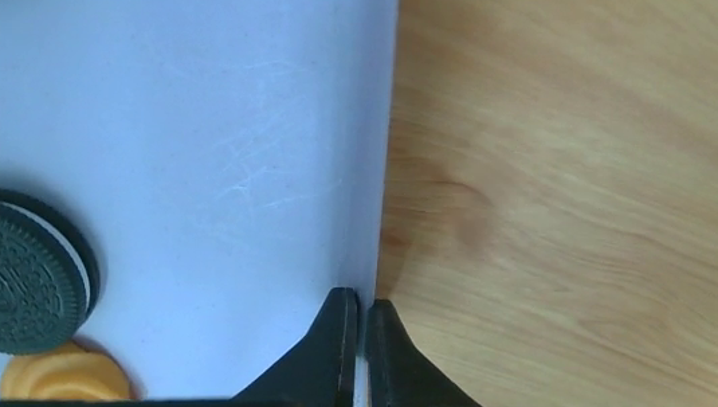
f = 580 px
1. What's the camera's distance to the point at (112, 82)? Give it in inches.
The distance between the lens and the point at (112, 82) is 5.1 inches.
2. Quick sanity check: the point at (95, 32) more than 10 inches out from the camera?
no
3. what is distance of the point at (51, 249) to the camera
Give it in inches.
From where the picture was taken, the point at (51, 249) is about 5.5 inches away.
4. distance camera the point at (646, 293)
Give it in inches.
Looking through the camera, the point at (646, 293) is about 5.6 inches away.
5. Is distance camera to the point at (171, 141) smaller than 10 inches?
yes
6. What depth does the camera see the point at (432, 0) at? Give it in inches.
Judging by eye, the point at (432, 0) is 4.6 inches from the camera.
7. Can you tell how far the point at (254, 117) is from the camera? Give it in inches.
The estimated depth of the point at (254, 117) from the camera is 5.1 inches.
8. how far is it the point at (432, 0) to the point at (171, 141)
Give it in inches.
A string stretched from the point at (432, 0) to the point at (171, 141) would measure 2.6 inches.
